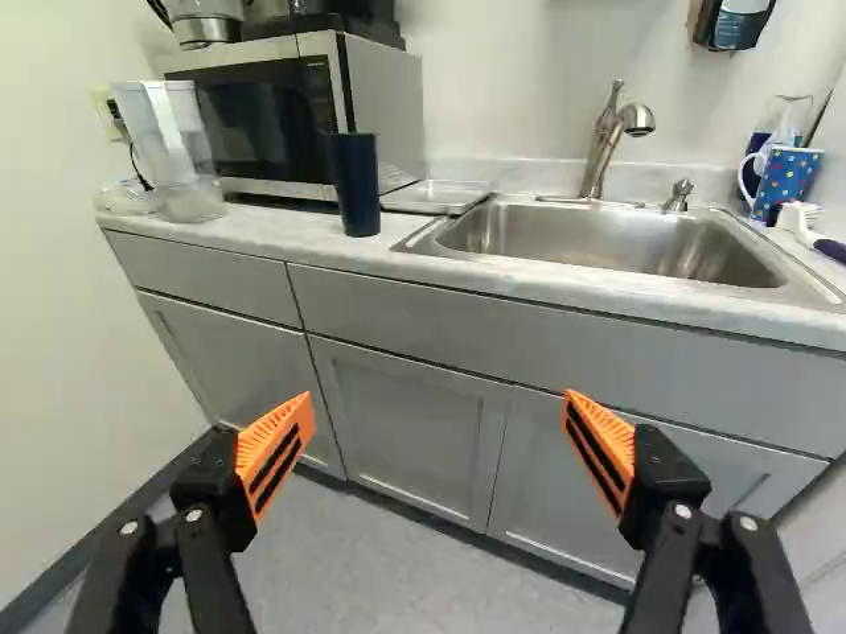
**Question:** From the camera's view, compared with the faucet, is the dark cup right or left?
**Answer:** left

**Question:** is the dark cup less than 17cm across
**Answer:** yes

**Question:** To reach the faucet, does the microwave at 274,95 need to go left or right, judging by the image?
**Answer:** right

